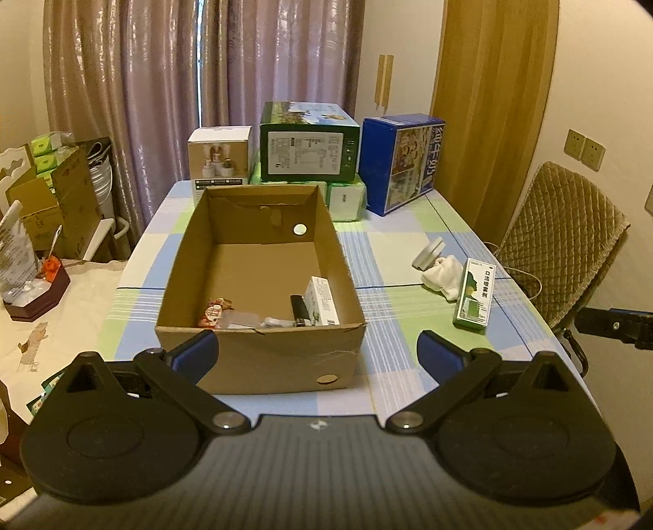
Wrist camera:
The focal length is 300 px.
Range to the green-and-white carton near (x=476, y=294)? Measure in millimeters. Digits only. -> 456
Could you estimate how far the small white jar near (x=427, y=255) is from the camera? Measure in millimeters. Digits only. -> 544
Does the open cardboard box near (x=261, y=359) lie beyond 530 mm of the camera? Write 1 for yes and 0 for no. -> 0
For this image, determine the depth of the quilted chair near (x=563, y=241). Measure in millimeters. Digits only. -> 755
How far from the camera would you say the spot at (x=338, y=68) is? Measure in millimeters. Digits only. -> 1358
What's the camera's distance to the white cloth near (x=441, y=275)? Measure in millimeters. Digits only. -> 508
